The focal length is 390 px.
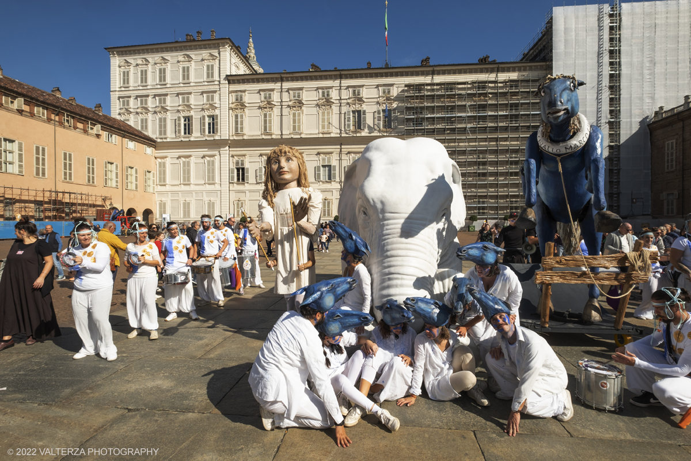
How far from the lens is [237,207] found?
37156 mm

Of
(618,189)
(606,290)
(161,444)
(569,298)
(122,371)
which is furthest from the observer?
(618,189)

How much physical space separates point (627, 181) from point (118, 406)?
38530mm

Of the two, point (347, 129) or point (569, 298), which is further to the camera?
point (347, 129)

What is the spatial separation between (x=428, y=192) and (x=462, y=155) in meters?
34.1

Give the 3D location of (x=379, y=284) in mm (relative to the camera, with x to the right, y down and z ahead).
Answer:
(335, 526, 3811)

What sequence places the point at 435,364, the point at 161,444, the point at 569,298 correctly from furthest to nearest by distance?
the point at 569,298, the point at 435,364, the point at 161,444

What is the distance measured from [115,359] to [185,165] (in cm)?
3619

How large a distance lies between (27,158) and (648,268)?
3205cm

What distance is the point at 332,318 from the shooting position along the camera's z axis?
2986 millimetres

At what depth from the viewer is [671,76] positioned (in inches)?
1260

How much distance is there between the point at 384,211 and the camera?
4.15 m

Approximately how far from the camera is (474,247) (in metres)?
3.51

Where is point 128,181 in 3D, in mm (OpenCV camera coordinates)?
(-18710, -4199, 33656)

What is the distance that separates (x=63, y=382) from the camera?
3.71 m

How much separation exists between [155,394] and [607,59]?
3944cm

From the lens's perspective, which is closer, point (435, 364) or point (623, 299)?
point (435, 364)

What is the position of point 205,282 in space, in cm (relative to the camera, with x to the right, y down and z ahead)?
(-258, 96, 717)

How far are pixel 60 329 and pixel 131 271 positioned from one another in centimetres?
151

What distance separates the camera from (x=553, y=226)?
5324 mm

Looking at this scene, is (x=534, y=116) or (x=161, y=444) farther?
(x=534, y=116)

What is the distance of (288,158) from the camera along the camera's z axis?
4.68 metres

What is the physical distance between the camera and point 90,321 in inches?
175
